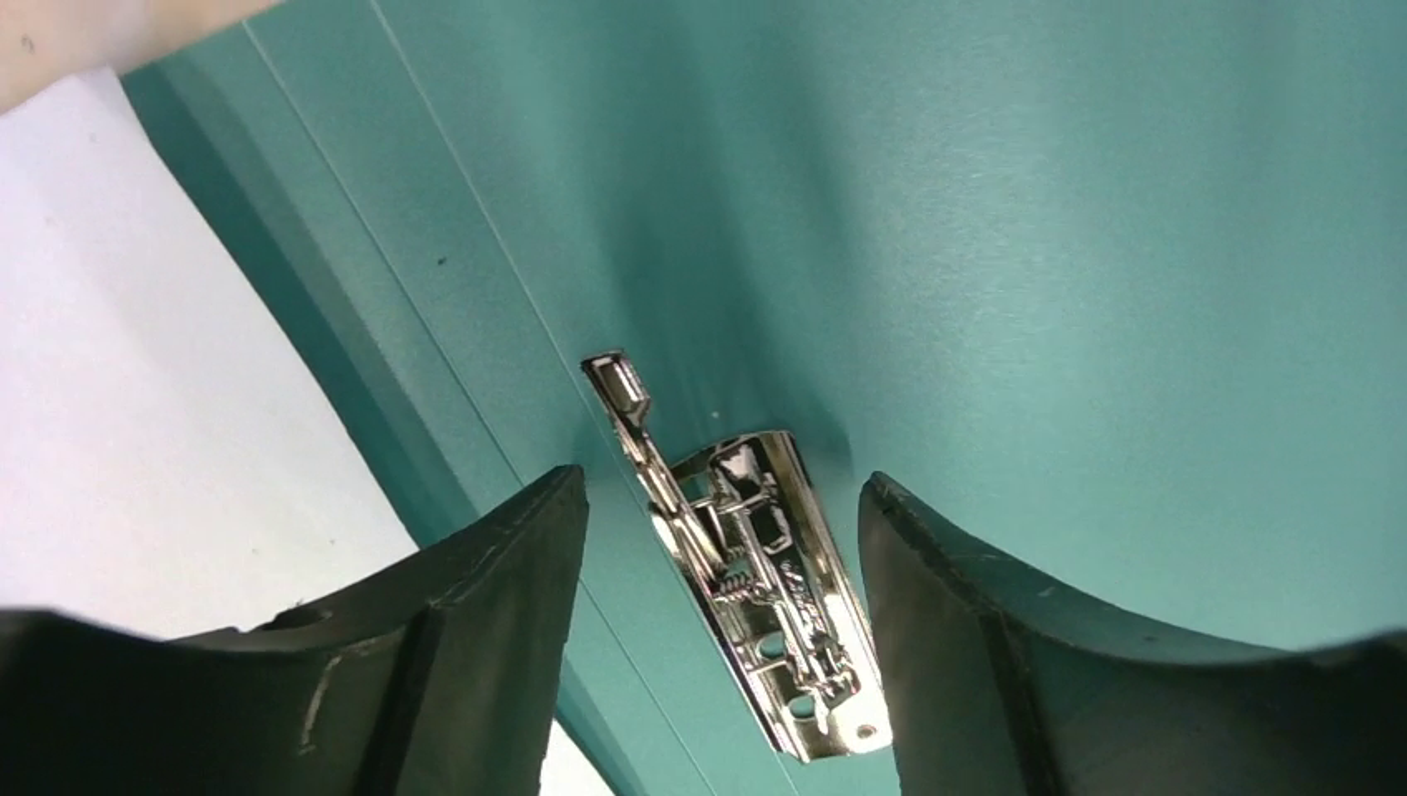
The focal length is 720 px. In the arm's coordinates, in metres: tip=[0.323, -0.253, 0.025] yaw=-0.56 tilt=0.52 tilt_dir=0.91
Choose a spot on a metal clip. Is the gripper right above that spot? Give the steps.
Metal clip: at (735, 506)
Going straight down, the gripper lands at: (714, 480)
Gap right in the picture ~ 0.005 m
Gap up in the picture ~ -0.006 m
Picture right, in the arm's axes = (cos(yaw), sin(yaw)) = (cos(-0.56), sin(-0.56)) = (0.847, -0.531)
Picture up, in the arm's axes = (-sin(yaw), cos(yaw)) = (0.531, 0.847)
Move = gap right * picture right + gap up * picture up = 0.005 * (0.847, -0.531) + (-0.006) * (0.531, 0.847) = (0.001, -0.008) m
New position = tip + move = (0.323, -0.253) + (0.001, -0.008) = (0.324, -0.261) m
Length of the move = sqrt(0.001**2 + (-0.008)**2) = 0.008 m
Lined up (within 0.02 m)? 0.008 < 0.02, so yes
